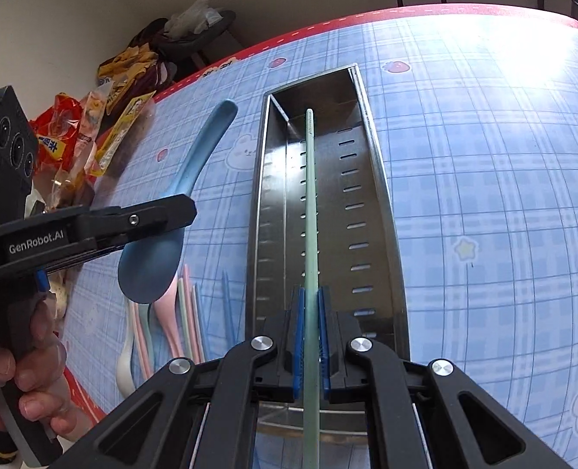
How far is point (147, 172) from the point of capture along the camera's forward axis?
1.243ft

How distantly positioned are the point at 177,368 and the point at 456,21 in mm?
446

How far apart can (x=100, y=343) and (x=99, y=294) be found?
0.079m

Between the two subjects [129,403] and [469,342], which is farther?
[469,342]

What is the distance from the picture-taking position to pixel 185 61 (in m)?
0.835

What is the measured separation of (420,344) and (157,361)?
0.830 feet

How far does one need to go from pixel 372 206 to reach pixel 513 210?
0.110 m

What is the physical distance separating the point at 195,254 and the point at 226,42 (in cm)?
112.0

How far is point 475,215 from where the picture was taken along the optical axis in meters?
0.153

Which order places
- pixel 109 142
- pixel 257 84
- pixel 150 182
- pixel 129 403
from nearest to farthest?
pixel 129 403 < pixel 257 84 < pixel 150 182 < pixel 109 142

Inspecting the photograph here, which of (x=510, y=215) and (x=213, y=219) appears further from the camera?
(x=213, y=219)

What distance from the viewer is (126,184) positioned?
0.407m

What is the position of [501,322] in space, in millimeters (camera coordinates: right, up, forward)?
(133, -59, 122)

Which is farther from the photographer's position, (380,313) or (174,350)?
(174,350)

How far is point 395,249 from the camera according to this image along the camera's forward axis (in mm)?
135

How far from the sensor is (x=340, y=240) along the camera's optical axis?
193 millimetres

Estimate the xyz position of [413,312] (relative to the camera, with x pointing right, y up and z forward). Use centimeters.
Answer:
(8.0, -5.1, 15.4)

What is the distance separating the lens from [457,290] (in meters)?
0.144

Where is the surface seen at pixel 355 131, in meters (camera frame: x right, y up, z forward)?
(0.058, 0.091, 0.217)

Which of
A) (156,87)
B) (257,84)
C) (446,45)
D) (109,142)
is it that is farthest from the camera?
(156,87)

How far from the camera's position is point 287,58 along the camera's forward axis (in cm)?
32.6

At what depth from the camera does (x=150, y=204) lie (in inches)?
5.01
